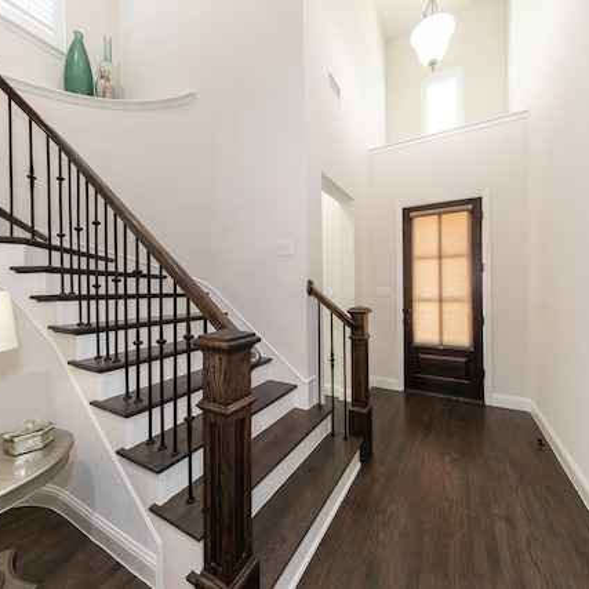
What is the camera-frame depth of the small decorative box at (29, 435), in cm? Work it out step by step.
Edges: (2, 444), (55, 429)
Physical size across the view ≈ 23.7 cm
Size in the image = √((55 - 2)² + (444 - 429)²) = 55 px
Focal length ≈ 310 px
Depth = focal length · physical size / size in the image = 310 · 23.7 / 55 = 133.6 cm
